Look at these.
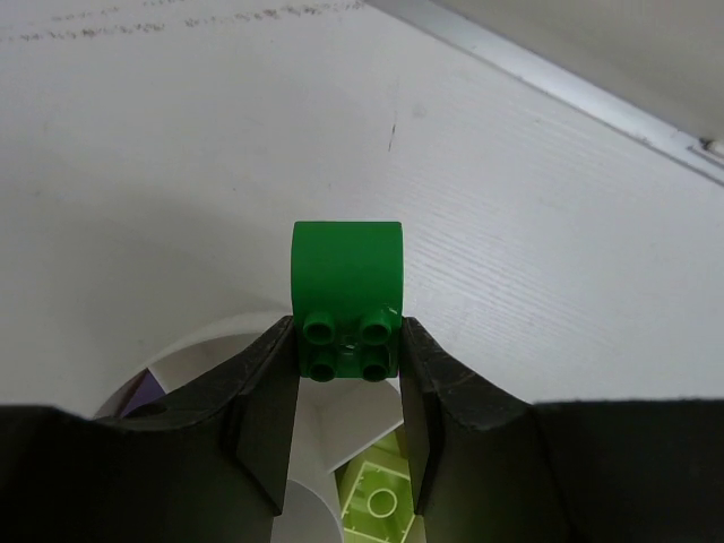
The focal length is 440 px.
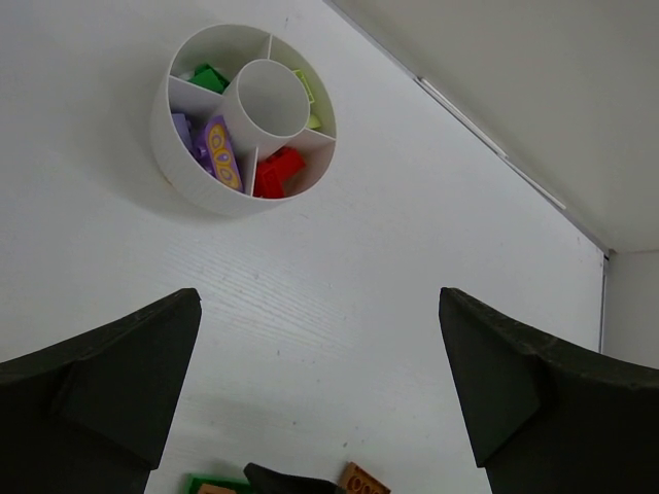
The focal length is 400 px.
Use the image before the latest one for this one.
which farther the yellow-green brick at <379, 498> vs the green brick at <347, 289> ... The yellow-green brick.
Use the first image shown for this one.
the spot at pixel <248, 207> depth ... 25.5 cm.
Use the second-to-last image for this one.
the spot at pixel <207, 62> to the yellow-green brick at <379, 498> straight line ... 24.4 cm.
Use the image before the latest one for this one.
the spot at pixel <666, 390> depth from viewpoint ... 30.5 cm.
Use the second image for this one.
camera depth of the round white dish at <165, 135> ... 30.3 cm.
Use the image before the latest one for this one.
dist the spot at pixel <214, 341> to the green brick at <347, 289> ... 7.6 cm.
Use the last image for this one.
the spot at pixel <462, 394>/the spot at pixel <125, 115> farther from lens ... The spot at pixel <125, 115>.
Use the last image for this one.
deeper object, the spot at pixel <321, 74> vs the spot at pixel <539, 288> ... The spot at pixel <539, 288>.
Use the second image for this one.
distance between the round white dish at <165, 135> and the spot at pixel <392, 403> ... 37.9 cm.
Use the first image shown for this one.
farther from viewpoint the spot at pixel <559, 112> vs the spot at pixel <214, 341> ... The spot at pixel <559, 112>.
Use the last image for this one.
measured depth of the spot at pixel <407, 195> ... 54.1 cm.
